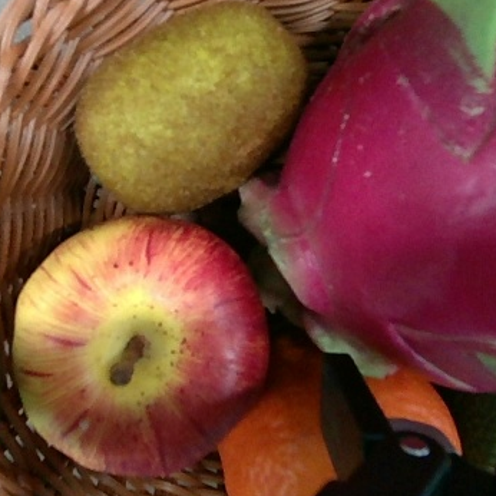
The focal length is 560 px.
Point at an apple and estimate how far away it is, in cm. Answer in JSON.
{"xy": [141, 344], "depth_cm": 14.1}
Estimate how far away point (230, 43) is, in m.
0.139
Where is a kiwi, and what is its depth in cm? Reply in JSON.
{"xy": [185, 111], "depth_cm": 13.7}
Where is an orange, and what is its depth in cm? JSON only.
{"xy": [274, 456], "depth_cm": 14.9}
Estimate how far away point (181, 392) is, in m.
0.137
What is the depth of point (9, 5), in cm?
13.6
